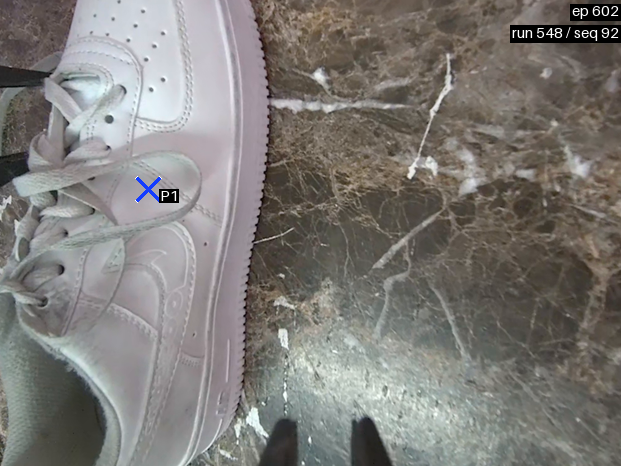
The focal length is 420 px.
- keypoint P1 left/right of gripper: left
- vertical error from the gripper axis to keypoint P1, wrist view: 0.6 cm up
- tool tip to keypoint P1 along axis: 11.2 cm
